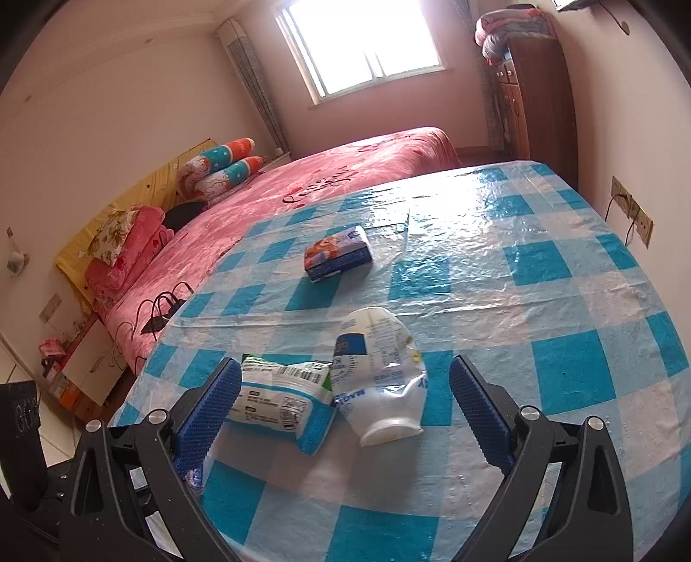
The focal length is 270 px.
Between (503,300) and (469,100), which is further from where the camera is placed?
(469,100)

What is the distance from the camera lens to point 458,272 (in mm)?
228

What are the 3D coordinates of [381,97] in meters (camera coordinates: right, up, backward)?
(0.322, 1.791, -2.060)

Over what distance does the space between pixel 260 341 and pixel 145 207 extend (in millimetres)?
1787

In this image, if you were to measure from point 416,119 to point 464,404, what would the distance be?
2.63 meters

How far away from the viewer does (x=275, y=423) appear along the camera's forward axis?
0.15m

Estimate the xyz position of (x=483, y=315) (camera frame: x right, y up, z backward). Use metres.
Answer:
(0.102, -0.022, -0.183)

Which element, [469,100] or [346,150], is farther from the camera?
[469,100]

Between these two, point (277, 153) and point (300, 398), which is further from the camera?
point (277, 153)

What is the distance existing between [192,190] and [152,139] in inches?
30.21

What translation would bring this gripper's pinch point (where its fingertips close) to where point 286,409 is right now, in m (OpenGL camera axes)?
(-0.040, -0.041, -0.022)

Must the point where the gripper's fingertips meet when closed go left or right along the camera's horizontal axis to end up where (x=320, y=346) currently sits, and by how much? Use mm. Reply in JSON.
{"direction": "left", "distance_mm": 25}

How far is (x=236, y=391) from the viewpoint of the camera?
0.10 meters

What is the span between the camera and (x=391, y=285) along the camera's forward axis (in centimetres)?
24.8

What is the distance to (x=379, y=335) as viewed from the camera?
0.574 ft

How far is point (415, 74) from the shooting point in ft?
5.82

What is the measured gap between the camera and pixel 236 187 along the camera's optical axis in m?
1.92

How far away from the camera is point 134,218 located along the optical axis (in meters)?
1.26

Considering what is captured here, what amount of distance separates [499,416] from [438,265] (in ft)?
0.63

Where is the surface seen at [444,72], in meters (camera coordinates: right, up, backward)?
(0.843, 1.869, -1.651)

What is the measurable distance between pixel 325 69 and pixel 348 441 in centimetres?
307.0

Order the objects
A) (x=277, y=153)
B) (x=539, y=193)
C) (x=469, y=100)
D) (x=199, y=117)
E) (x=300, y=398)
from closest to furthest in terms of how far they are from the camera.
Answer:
(x=300, y=398), (x=539, y=193), (x=469, y=100), (x=199, y=117), (x=277, y=153)

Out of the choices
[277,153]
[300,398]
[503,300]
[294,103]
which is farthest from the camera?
[277,153]

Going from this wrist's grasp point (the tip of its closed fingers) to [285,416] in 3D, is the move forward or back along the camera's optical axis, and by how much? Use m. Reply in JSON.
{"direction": "forward", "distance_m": 0.021}

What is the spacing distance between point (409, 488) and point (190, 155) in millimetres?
2787

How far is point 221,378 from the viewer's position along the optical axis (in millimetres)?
93

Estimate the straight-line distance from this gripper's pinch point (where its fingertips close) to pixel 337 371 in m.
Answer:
0.05
